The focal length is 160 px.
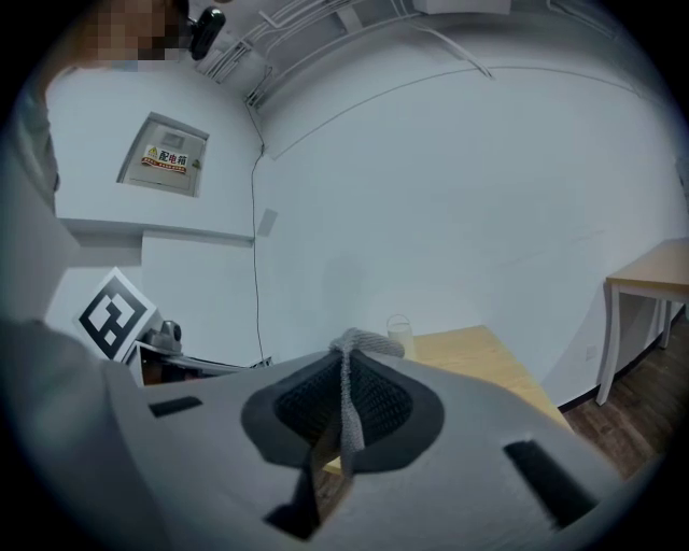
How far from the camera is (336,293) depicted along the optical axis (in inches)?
33.59

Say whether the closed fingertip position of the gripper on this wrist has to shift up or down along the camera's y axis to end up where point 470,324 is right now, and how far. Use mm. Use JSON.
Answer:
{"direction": "down", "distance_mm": 173}

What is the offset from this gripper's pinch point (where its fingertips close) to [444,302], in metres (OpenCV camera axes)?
(0.426, 0.081, 0.521)

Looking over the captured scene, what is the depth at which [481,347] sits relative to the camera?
411 millimetres

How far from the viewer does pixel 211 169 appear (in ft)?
2.47

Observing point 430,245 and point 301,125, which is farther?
point 301,125

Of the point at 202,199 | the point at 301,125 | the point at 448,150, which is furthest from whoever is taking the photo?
the point at 301,125

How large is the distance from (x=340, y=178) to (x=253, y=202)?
2.132ft

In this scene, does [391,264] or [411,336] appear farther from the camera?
[391,264]

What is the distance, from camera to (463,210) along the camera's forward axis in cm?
58.0

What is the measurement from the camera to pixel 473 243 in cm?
56.9

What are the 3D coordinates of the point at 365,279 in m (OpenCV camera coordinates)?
(0.094, 0.037, 0.781)

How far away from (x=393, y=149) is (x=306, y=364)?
37.55 inches

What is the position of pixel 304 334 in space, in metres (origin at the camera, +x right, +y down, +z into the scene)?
(-0.261, 0.390, 0.957)

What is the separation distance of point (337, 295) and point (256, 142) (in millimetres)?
1488

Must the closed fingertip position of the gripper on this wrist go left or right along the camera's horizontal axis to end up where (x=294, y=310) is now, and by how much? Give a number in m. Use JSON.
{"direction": "left", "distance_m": 0.318}

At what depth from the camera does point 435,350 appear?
502 millimetres

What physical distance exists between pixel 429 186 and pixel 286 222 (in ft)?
2.77

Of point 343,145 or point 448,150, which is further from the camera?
point 343,145

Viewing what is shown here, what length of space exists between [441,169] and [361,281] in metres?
0.66

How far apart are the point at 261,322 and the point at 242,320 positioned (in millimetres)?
133

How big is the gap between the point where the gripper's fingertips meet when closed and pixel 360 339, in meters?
0.02

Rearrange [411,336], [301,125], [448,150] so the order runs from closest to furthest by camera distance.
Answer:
1. [411,336]
2. [448,150]
3. [301,125]

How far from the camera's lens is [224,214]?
0.82 metres

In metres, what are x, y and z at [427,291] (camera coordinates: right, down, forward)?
(0.355, 0.085, 0.658)

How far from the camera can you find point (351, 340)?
107mm

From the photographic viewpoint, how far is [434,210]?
0.64 m
